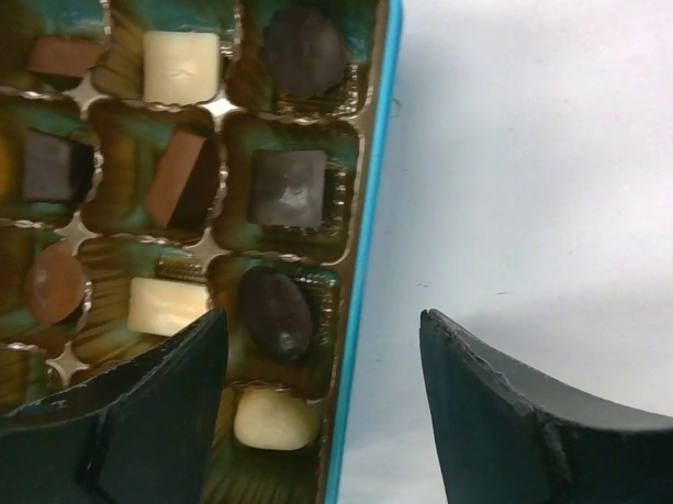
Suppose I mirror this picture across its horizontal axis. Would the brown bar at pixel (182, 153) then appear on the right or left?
Left
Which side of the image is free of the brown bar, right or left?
Right
